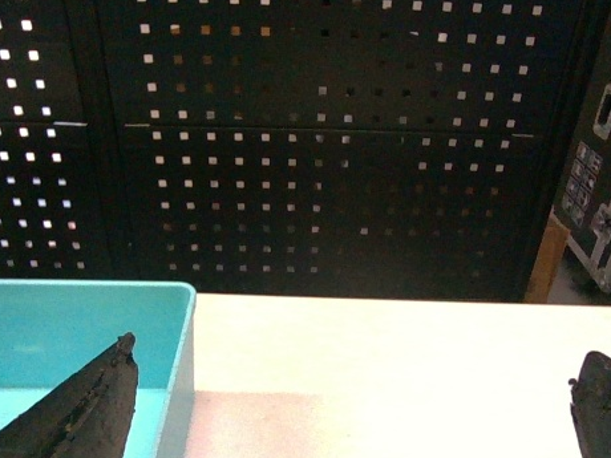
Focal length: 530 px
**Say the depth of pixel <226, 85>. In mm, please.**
699 millimetres.

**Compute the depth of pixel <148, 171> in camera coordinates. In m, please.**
0.759 metres.

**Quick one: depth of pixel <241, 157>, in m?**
0.750 metres.

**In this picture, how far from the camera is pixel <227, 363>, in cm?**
45.3 centimetres.

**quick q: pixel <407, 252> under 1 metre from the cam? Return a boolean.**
True

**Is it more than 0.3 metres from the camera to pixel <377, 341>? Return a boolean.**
True

